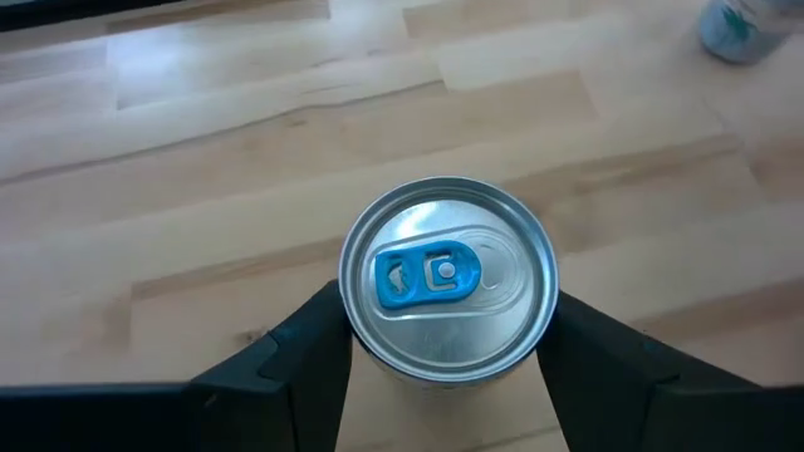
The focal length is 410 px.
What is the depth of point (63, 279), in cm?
24.4
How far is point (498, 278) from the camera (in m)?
0.096
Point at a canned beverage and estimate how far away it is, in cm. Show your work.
Pixel: (447, 271)
Endpoints: (420, 179), (478, 381)
Size in the image = sqrt((478 - 420)^2 + (381 - 179)^2) = 210 px
True size ≈ 5.1 cm
Distance = focal length * true size / size in the image = 410 * 5.1 / 210 = 10.0 cm
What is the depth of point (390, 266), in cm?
9.7
